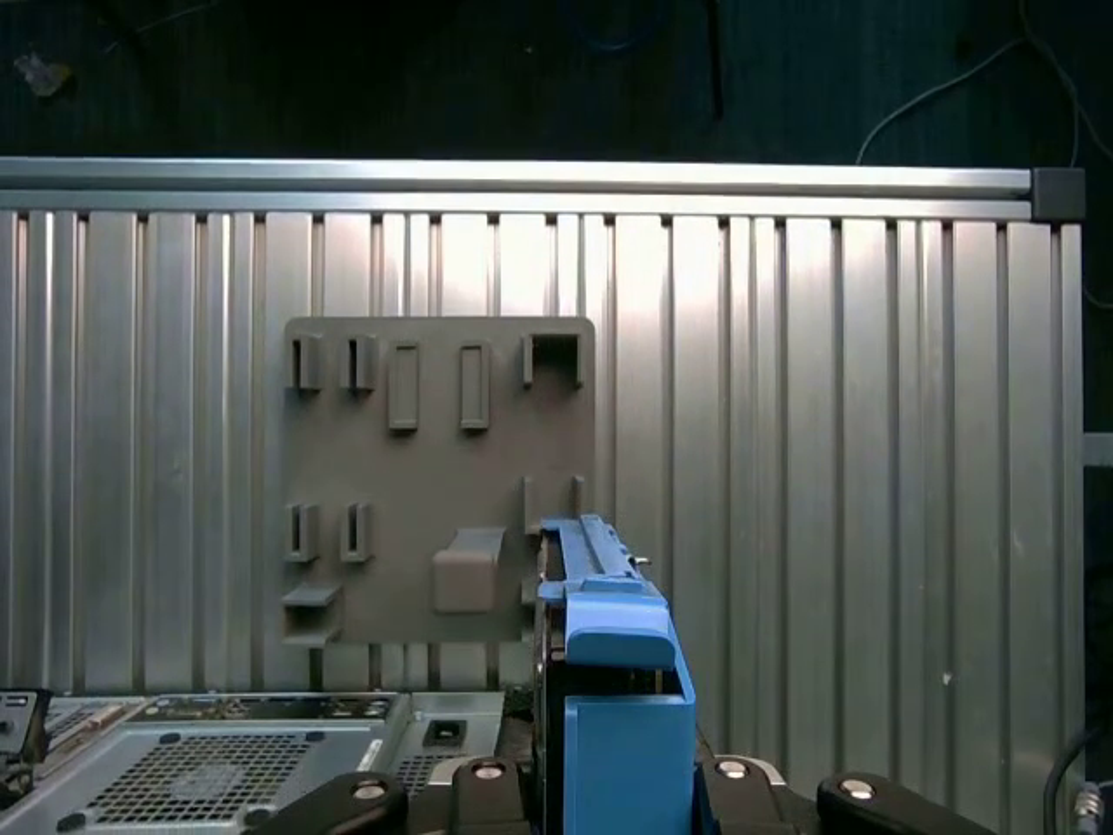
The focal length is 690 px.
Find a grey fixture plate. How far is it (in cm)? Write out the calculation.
Position in the image: (435, 430)
Edge pixels: (433, 641), (435, 320)
Size in pixels = sqrt((435 - 433)**2 + (641 - 320)**2) = 321 px
Actual size ~ 21.4 cm
Distance = focal length * actual size / size in pixels = 690 * 21.4 / 321 = 46.0 cm
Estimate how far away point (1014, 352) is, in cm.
47.9
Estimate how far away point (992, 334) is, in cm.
47.9
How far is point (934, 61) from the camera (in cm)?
130.2
